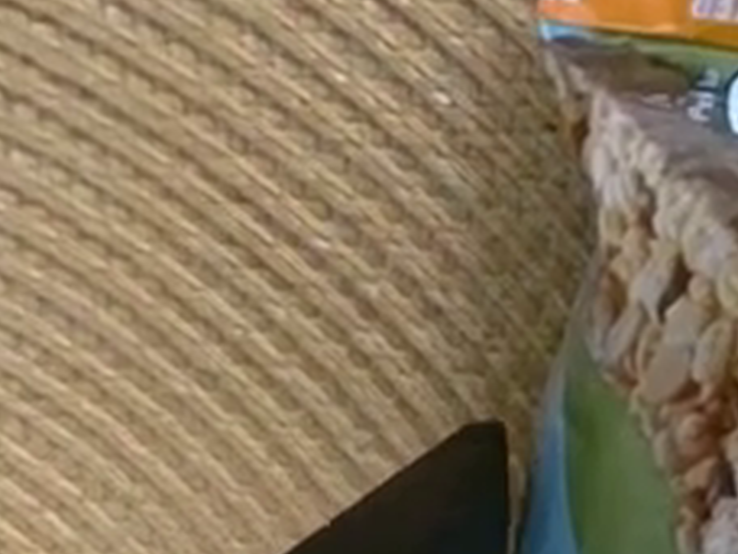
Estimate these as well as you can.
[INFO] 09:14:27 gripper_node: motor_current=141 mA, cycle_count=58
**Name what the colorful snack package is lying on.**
A tan woven mat

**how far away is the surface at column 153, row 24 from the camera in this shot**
0.128 m

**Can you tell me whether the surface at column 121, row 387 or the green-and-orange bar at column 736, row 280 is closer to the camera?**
the green-and-orange bar at column 736, row 280

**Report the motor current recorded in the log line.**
The motor current recorded is 141 mA.

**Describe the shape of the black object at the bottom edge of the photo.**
It is a roughly triangular wedge with a blunt tip.

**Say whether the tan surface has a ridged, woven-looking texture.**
Yes, it does.

